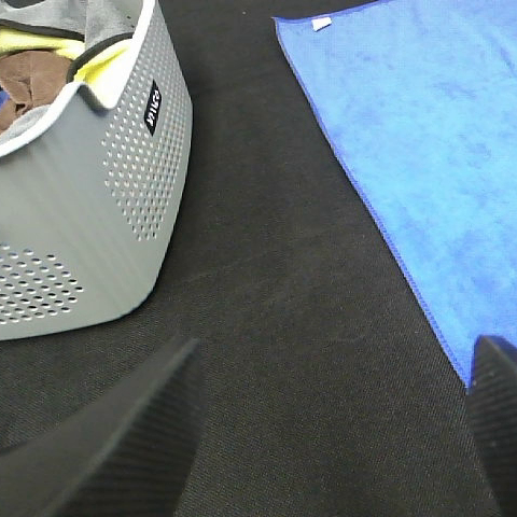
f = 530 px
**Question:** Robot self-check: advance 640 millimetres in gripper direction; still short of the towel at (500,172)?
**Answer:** No.

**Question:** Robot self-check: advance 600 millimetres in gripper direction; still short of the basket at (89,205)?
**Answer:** No.

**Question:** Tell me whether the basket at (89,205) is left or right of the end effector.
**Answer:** Left.

